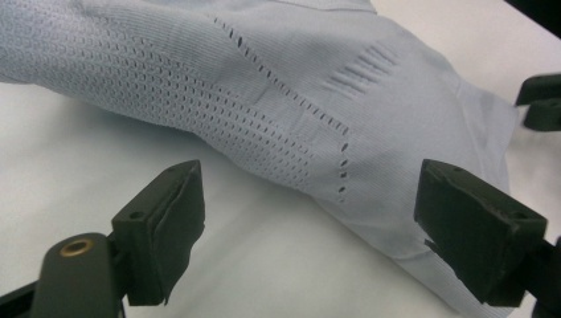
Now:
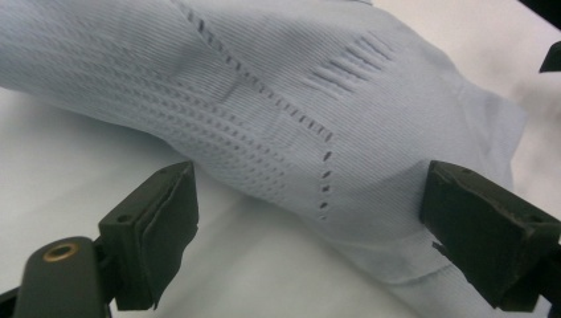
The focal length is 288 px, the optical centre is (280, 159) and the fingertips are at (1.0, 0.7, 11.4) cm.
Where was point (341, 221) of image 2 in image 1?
[357, 203]
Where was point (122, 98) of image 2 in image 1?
[171, 103]
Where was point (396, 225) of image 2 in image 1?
[404, 206]
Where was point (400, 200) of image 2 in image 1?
[407, 184]
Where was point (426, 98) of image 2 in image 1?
[427, 97]
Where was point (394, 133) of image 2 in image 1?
[401, 126]
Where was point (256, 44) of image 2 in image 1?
[283, 55]
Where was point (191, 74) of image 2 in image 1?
[230, 81]
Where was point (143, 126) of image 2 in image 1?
[187, 126]
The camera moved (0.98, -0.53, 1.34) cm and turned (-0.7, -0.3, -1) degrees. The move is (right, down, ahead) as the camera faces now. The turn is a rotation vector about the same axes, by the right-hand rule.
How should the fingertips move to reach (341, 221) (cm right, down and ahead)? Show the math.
In image 1: (357, 203)
Lens distortion: small
Without the rotation = (357, 203) rotated by (0.7, 0.3, 1) degrees = (358, 201)
Parallax in y = 201 − 221 = -20 px
Pixels from centre = 201 − 159 = 42 px
Depth = (focal length × move down − pixels from centre × move ahead) / parallax = (288 × (-0.53) − 42 × 1.34) / (-20) = (-152.64 − 56.28) / (-20) = -208.92 / (-20) = 10.4 cm
Right of the camera = (x − centre x) × depth / focal length = (341 − 280) × 10.4 / 288 = 2.2 cm
Down from the camera = (y − centre y) × depth / focal length = (221 − 159) × 10.4 / 288 = 2.2 cm
Offset = (right, down, depth) − fingertips = (2.2, 2.2, 10.4) − (1.0, 0.7, 11.4) = (1.2, 1.5, -1.0) cm
Between the fingers? maybe
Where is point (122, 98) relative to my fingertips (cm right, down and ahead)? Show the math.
In image 1: (171, 103)
Lens distortion: small
Without the rotation = (171, 103) rotated by (0.7, 0.3, 1) degrees = (173, 98)
Parallax in x = 173 − 122 = 51 px
Pixels from centre = 173 − 280 = -107 px
Depth = (focal length × move right − pixels from centre × move ahead) / parallax = (288 × 0.98 − (-107) × 1.34) / 51 = (282.24 − (-143.38)) / 51 = 425.62 / 51 = 8.3 cm
Right of the camera = (x − centre x) × depth / focal length = (122 − 280) × 8.3 / 288 = -4.6 cm
Down from the camera = (y − centre y) × depth / focal length = (98 − 159) × 8.3 / 288 = -1.8 cm
Offset = (right, down, depth) − fingertips = (-4.6, -1.8, 8.3) − (1.0, 0.7, 11.4) = (-5.6, -2.5, -3.1) cm
Between the fingers? no
